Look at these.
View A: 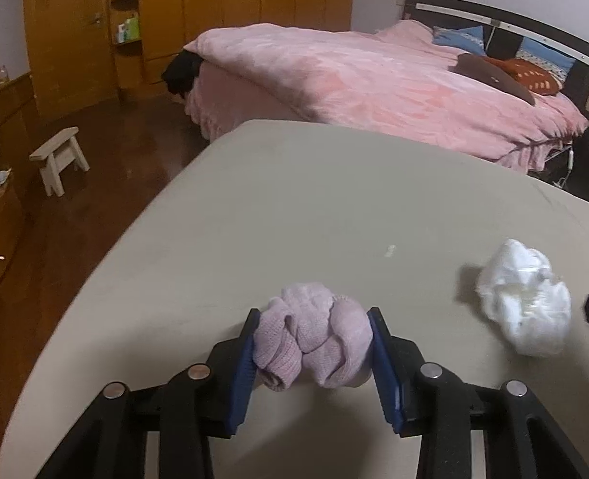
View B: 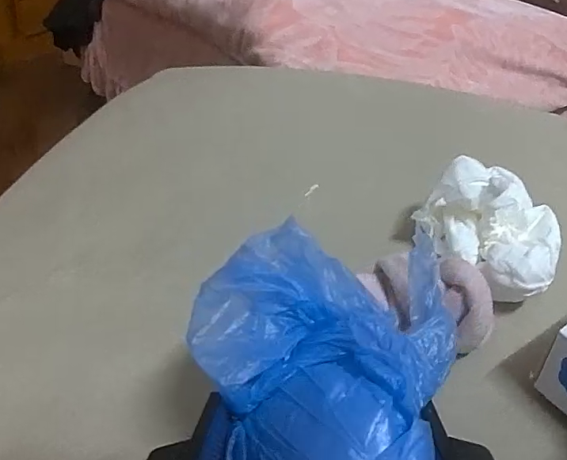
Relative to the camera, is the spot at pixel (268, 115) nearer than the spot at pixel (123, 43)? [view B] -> yes
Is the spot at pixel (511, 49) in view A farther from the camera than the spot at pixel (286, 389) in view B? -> yes
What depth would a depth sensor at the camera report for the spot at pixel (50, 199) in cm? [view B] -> 27.5
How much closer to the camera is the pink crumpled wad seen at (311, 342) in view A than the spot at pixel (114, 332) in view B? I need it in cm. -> 9.4
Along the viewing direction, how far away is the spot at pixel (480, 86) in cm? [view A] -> 64.1
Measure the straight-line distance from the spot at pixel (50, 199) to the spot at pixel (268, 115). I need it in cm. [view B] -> 17.0
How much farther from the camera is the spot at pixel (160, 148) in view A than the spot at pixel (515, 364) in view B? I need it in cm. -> 131.0
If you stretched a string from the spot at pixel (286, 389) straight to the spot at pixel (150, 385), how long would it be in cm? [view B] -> 9.2
